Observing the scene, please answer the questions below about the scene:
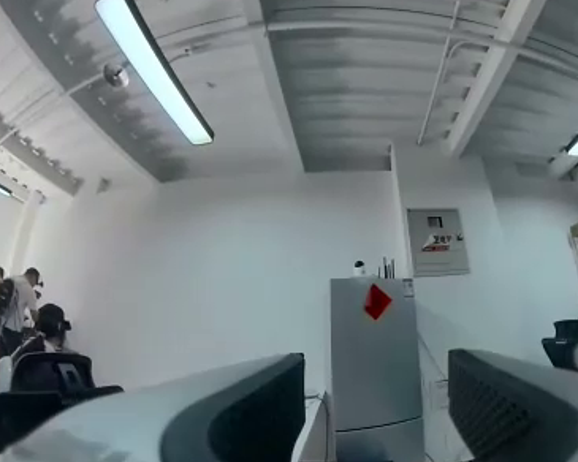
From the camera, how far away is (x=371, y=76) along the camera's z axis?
145.8 cm

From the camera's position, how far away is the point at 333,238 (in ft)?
6.553

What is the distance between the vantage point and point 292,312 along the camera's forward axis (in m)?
1.866

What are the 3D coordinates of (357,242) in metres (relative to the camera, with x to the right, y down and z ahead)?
(0.554, 0.101, 1.926)

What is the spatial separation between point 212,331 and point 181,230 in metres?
1.024

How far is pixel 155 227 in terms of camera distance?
2.545 meters

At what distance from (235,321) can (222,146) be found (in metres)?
1.620

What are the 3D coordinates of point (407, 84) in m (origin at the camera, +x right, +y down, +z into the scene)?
(0.795, -1.098, 1.433)

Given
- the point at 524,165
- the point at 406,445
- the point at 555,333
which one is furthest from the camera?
the point at 524,165

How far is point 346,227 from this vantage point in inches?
78.90

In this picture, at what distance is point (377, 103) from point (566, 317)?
2.609m

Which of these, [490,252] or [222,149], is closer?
[490,252]

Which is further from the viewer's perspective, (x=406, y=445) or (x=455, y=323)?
(x=455, y=323)

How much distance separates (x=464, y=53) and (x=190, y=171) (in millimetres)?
2763

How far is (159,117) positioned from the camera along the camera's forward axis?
209.3 cm

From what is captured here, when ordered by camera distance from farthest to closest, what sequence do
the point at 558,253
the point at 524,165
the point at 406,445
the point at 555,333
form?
the point at 524,165 > the point at 558,253 > the point at 555,333 > the point at 406,445

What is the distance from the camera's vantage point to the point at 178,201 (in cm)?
258.8

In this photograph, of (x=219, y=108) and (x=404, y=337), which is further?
(x=219, y=108)

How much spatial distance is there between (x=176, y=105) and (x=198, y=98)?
0.516 metres

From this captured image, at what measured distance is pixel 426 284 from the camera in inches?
58.36

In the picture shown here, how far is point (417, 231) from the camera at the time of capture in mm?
1630

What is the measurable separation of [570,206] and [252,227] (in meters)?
3.446

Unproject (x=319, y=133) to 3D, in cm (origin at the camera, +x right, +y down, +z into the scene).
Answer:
(23.7, -88.2, 208.6)
